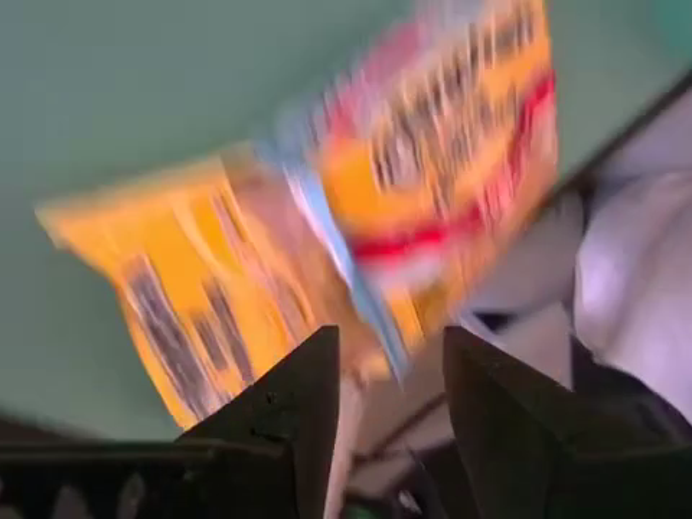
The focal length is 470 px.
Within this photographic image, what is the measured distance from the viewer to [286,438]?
5.9 centimetres

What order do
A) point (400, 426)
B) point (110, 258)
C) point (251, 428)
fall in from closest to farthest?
point (251, 428) → point (110, 258) → point (400, 426)

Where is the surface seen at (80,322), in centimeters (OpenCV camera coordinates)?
(-11.6, 2.8, 20.4)

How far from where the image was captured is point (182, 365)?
204 millimetres

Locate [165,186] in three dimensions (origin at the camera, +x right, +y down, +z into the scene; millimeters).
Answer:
(-66, -26, 170)

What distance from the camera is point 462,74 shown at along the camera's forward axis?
0.171 m

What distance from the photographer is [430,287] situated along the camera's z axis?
197mm

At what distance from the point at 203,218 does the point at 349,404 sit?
0.383 feet

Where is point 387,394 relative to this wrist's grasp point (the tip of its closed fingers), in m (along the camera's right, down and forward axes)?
(0.018, 0.075, 0.220)

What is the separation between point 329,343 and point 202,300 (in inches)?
4.20

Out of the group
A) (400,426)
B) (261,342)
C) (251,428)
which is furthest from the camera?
(400,426)

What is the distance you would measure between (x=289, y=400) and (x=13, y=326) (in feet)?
0.587

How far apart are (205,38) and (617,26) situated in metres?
0.196

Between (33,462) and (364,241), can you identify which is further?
(364,241)

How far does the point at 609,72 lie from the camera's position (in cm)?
24.1

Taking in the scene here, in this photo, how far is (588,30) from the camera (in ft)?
0.723

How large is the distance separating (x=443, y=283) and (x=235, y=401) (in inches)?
5.65

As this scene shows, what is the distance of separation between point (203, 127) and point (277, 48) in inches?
1.59

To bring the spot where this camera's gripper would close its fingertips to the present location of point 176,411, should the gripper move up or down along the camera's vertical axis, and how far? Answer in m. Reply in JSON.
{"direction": "down", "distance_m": 0.053}

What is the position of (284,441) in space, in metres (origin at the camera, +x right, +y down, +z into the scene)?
(-0.008, 0.023, 0.058)

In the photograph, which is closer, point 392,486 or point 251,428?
point 251,428

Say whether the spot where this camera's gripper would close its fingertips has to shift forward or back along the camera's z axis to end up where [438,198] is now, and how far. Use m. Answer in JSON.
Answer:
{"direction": "forward", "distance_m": 0.073}

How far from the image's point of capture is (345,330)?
203 millimetres

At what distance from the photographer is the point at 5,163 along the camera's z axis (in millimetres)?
159

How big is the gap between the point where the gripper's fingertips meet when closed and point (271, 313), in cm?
9.5

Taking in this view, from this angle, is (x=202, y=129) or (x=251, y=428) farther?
(x=202, y=129)

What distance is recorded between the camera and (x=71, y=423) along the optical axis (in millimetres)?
230
